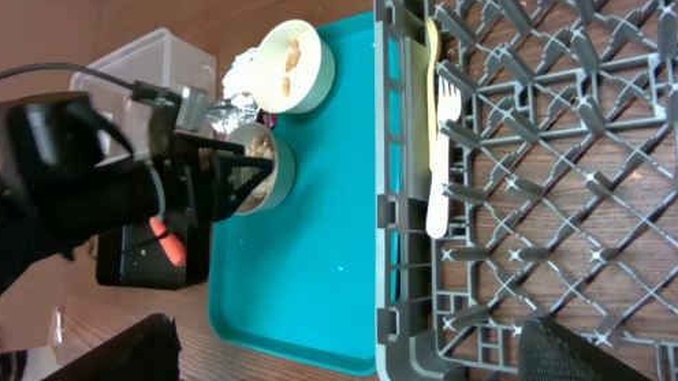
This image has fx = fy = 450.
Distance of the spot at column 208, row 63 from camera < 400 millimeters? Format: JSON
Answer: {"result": false}
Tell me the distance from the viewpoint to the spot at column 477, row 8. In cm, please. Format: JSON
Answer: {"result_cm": 44.4}
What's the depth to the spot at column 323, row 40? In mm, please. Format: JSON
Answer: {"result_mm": 572}
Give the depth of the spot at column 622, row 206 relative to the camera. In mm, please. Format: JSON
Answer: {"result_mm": 353}
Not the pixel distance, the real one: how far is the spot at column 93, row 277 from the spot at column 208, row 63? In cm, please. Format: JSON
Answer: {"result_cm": 49.5}
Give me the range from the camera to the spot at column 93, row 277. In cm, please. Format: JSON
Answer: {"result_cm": 87.7}
